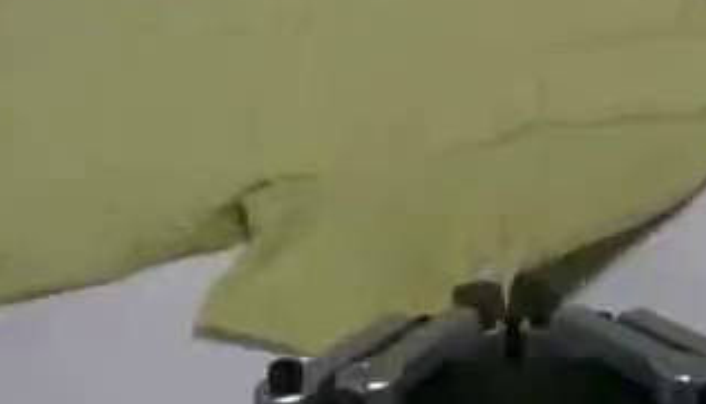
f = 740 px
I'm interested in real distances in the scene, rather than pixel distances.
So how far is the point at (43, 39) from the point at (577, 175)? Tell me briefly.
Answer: Roughly 34.9 centimeters.
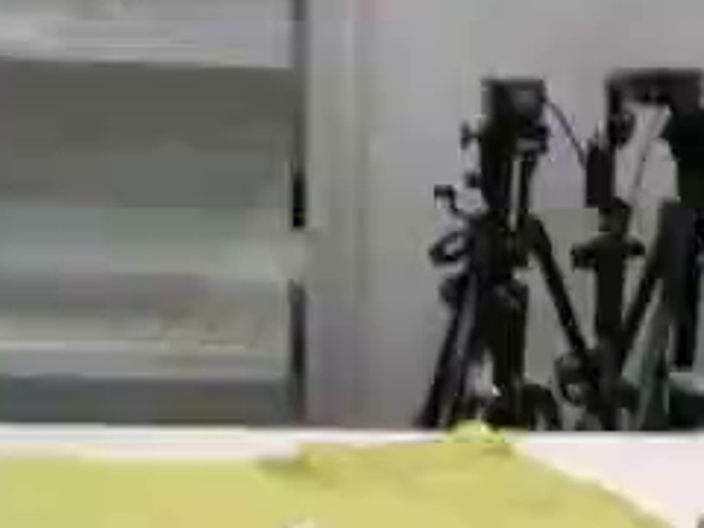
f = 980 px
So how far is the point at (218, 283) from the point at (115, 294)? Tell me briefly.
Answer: Roughly 15.0 centimeters.
